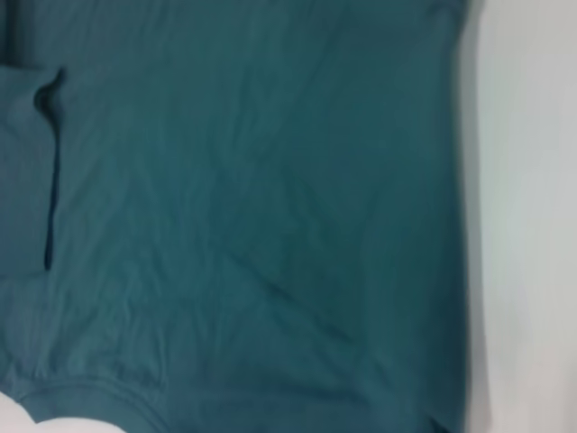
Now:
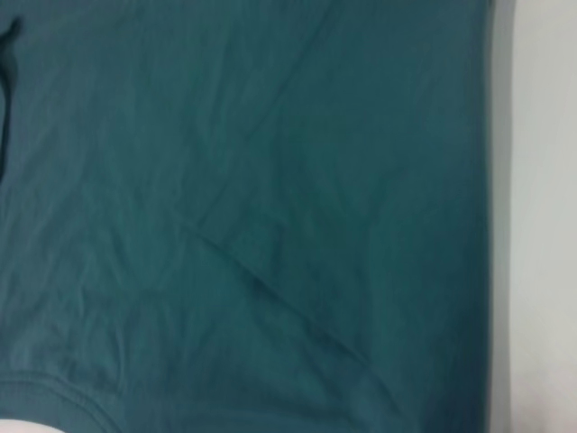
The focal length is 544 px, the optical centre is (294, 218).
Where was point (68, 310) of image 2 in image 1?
[116, 320]
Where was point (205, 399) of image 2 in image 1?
[234, 388]
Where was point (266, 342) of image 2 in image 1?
[283, 336]
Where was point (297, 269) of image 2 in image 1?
[306, 273]
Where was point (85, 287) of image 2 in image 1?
[129, 299]
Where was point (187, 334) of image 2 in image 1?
[217, 333]
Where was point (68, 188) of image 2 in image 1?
[111, 214]
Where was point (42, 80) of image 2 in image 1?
[86, 122]
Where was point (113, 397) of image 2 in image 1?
[157, 392]
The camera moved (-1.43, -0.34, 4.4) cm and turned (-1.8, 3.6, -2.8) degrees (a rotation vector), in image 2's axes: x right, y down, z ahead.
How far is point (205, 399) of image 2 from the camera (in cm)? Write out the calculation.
Match in image 1: (234, 388)
Lens distortion: small
Corrected for the turn = (234, 388) rotated by (1.8, -3.6, 2.8) degrees = (192, 367)
Shift in y = 367 − 399 = -32 px
Pixels from centre = 367 − 218 = 149 px
Depth = (focal length × move down − pixels from centre × move ahead) / shift = (544 × (-0.34) − 149 × 4.4) / (-32) = (-184.96 − 655.6) / (-32) = -840.56 / (-32) = 26.3 cm
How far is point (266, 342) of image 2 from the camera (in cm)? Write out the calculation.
Match in image 1: (283, 336)
Lens distortion: small
Corrected for the turn = (283, 336) rotated by (1.8, -3.6, 2.8) degrees = (244, 317)
Shift in y = 317 − 342 = -25 px
Pixels from centre = 317 − 218 = 99 px
Depth = (focal length × move down − pixels from centre × move ahead) / shift = (544 × (-0.34) − 99 × 4.4) / (-25) = (-184.96 − 435.6) / (-25) = -620.56 / (-25) = 24.8 cm
